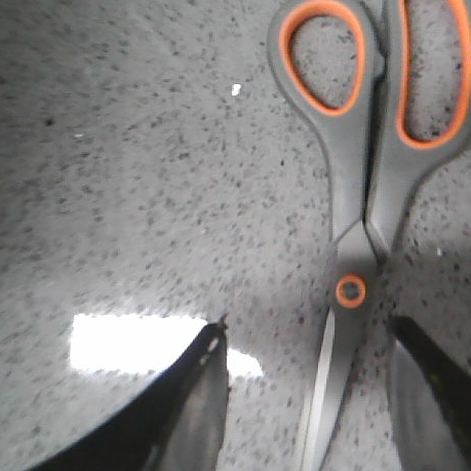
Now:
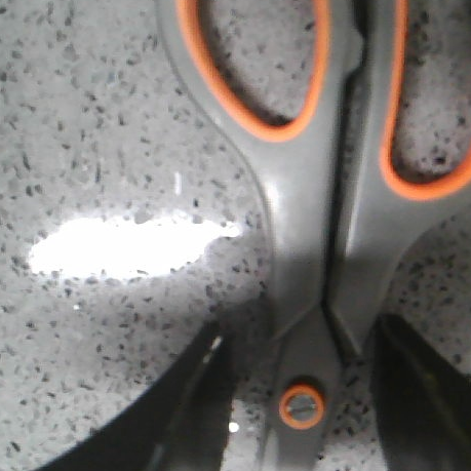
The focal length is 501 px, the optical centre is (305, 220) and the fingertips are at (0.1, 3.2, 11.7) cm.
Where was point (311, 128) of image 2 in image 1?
[354, 107]
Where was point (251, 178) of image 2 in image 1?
[318, 143]
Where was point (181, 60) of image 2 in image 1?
[279, 70]
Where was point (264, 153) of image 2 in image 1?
[326, 123]
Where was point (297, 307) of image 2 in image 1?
[347, 220]
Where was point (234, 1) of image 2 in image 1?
[309, 45]
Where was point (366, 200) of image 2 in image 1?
[388, 150]
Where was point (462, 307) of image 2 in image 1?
[457, 230]
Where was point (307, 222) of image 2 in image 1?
[352, 166]
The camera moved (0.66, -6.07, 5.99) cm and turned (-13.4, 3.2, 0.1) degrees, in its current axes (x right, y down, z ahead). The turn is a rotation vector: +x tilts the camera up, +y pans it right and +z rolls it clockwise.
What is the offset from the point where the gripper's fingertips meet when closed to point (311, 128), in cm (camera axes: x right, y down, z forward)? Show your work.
Match in image 1: (354, 107)
Lens distortion: small
With the camera's turn undone = (354, 107) rotated by (13.4, -3.2, -0.1) degrees = (328, -25)
Shift in y = -25 - 128 = -153 px
Pixels from centre = -25 - 220 = -245 px
Depth = (focal length * move down - pixels from centre * move ahead) / shift = (501 * (-6.07) - (-245) * 5.99) / (-153) = (-3041.07 - (-1467.55)) / (-153) = -1573.52 / (-153) = 10.3 cm
Right of the camera = (x - centre x) * depth / focal length = (311 - 305) * 10.3 / 501 = 0.1 cm
Down from the camera = (y - centre y) * depth / focal length = (128 - 220) * 10.3 / 501 = -1.9 cm
Offset = (right, down, depth) - fingertips = (0.1, -1.9, 10.3) - (0.1, 3.2, 11.7) = (0.0, -5.1, -1.4) cm
Would the fingertips close on that exact spot? no
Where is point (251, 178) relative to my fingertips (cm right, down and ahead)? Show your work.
Match in image 1: (318, 143)
Lens distortion: small
With the camera's turn undone = (318, 143) rotated by (13.4, -3.2, -0.1) degrees = (290, 16)
Shift in y = 16 - 178 = -162 px
Pixels from centre = 16 - 220 = -204 px
Depth = (focal length * move down - pixels from centre * move ahead) / shift = (501 * (-6.07) - (-204) * 5.99) / (-162) = (-3041.07 - (-1221.96)) / (-162) = -1819.11 / (-162) = 11.2 cm
Right of the camera = (x - centre x) * depth / focal length = (251 - 305) * 11.2 / 501 = -1.2 cm
Down from the camera = (y - centre y) * depth / focal length = (178 - 220) * 11.2 / 501 = -0.9 cm
Offset = (right, down, depth) - fingertips = (-1.2, -0.9, 11.2) - (0.1, 3.2, 11.7) = (-1.3, -4.1, -0.5) cm
Would the fingertips close on that exact spot? no
